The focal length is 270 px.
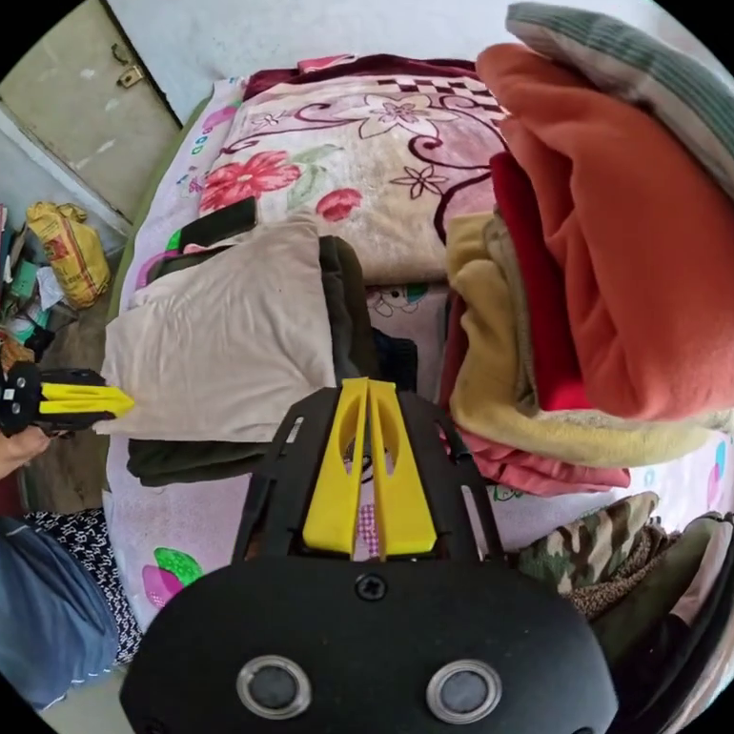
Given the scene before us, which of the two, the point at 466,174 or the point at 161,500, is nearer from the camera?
the point at 161,500

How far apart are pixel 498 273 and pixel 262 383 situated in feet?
0.843

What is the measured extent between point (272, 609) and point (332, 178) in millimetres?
649

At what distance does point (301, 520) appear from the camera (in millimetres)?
60

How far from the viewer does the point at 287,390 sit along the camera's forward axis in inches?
10.08

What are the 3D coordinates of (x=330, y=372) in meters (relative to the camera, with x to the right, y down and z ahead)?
(-0.036, 0.005, 0.258)

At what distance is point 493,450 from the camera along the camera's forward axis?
0.968 feet

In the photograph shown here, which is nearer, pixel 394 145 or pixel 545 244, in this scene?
pixel 545 244

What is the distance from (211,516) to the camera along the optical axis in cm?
37.8

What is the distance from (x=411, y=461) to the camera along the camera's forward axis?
77 mm

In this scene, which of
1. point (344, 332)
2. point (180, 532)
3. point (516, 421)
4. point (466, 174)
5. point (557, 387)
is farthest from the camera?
point (466, 174)

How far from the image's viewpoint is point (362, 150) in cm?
51.4

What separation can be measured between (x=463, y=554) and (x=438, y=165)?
0.686 m

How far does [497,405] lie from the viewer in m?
0.209

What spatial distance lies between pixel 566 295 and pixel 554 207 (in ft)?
0.207

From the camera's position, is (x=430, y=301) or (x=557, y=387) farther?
(x=430, y=301)

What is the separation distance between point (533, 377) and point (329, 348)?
18.6 centimetres

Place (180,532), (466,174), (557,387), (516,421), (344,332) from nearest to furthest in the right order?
(557,387)
(516,421)
(344,332)
(180,532)
(466,174)

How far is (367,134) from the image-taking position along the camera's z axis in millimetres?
528

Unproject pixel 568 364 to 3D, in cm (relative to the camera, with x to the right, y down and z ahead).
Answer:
(12.9, -0.3, 14.3)

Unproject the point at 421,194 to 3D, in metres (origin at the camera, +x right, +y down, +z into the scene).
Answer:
(0.112, -0.352, 0.478)

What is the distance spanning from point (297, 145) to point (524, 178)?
0.611 metres

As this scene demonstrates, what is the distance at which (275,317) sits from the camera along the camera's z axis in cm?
26.7
